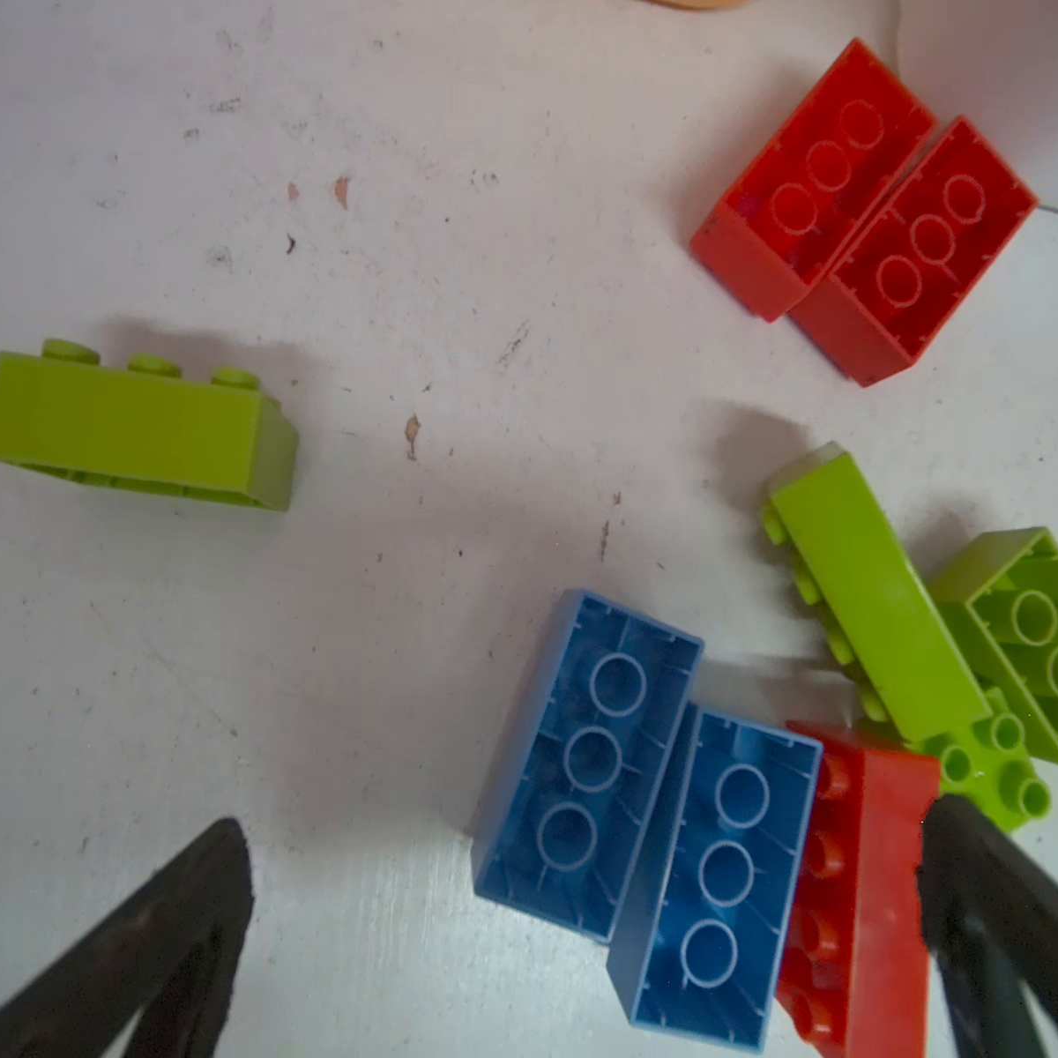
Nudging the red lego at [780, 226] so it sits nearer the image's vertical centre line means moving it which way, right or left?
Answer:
Left
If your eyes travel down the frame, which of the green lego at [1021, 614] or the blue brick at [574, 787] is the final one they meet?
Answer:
The blue brick
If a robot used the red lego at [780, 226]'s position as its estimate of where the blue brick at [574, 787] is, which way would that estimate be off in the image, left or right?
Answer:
Right
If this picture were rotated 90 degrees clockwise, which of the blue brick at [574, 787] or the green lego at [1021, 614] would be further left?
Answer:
The blue brick
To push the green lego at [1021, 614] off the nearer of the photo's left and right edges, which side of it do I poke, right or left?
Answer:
Left
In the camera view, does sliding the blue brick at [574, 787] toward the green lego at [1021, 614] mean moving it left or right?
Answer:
Right
